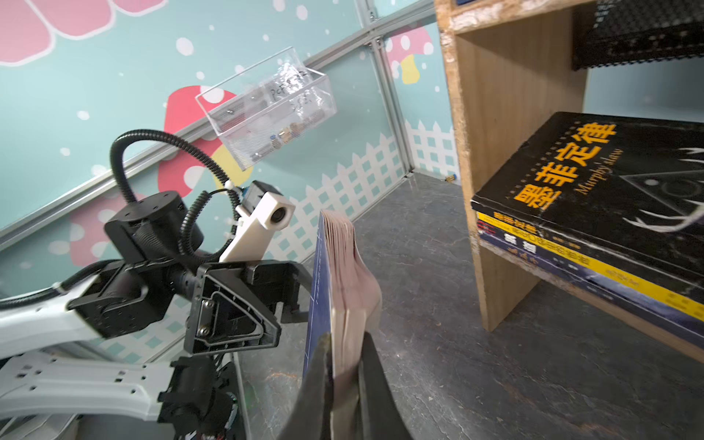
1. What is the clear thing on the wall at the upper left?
It is a transparent open box or holder.
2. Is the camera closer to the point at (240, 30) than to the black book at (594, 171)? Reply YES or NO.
NO
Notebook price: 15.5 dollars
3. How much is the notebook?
15.5 dollars
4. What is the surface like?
Dark grey, marbled
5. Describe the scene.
A gripper at the bottom of the view holds a book upright over a dark grey surface, with a black and white robot arm to the left. On the right, a wooden shelf holds a stack of books. Behind is a pale blue wall with a cartoon pattern of mushrooms, dots and a white fence.
